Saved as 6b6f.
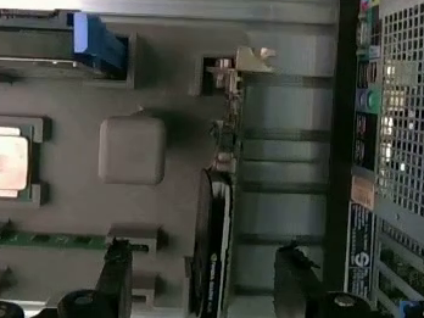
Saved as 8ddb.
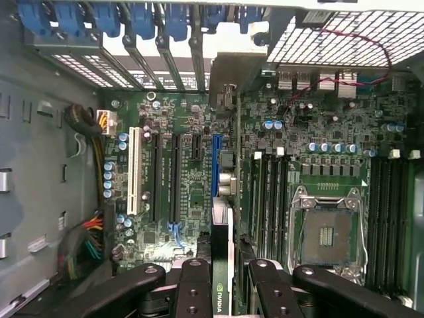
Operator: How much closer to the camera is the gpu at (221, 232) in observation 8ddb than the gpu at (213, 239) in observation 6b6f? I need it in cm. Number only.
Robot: 15.1
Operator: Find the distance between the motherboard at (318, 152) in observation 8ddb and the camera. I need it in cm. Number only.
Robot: 26.8
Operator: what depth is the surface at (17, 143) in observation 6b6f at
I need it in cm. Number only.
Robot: 32.9
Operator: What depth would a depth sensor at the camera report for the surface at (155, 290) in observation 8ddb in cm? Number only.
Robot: 9.4
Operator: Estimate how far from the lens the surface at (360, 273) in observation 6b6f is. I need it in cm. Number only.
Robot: 36.2
